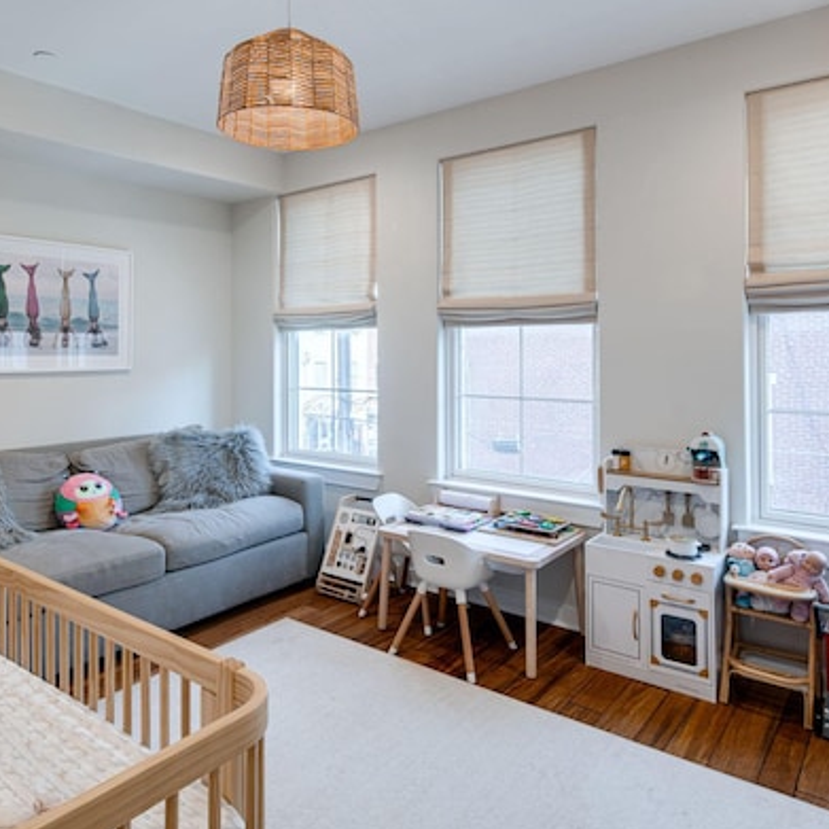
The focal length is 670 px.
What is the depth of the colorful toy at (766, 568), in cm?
267.6
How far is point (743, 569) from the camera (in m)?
2.74
